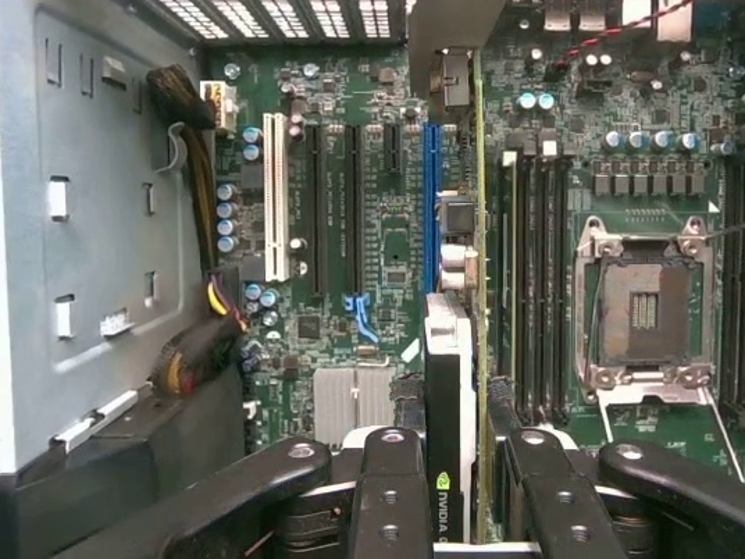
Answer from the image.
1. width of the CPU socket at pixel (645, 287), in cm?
About 7.8cm across.
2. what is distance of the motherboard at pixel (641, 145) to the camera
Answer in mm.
Roughly 294mm.
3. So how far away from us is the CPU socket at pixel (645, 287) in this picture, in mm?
It's roughly 296mm from the lens.
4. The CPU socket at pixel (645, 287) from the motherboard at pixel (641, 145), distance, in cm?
Looks like 7.7cm.
